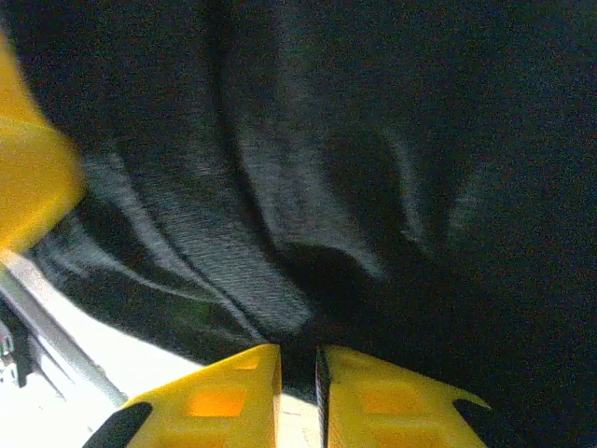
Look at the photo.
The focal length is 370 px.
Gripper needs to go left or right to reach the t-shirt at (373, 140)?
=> Going by the photo, right.
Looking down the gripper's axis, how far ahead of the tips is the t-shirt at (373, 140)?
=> 7 millimetres ahead.
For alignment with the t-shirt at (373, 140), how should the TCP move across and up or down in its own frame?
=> You'd move 15 millimetres to the right and 55 millimetres up.
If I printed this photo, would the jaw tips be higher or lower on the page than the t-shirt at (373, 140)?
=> The jaw tips are lower in the photo.
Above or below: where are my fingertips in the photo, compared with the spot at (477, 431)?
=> The fingertips appear above the spot at (477, 431) in the photo.
